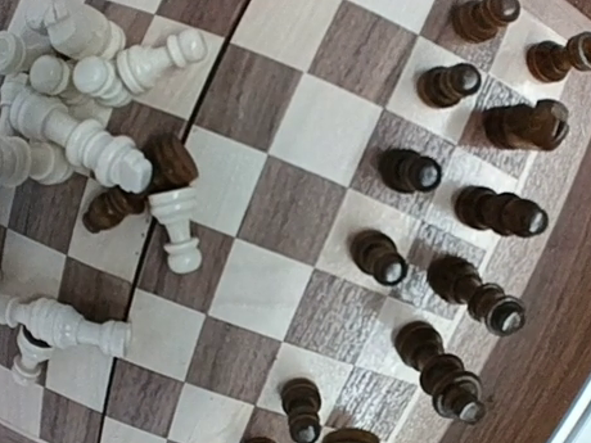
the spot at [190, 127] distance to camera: 14.5 cm
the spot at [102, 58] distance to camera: 11.6 cm
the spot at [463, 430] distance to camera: 19.5 cm
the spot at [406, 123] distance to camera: 14.6 cm
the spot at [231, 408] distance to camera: 16.0 cm
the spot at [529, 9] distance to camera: 14.0 cm
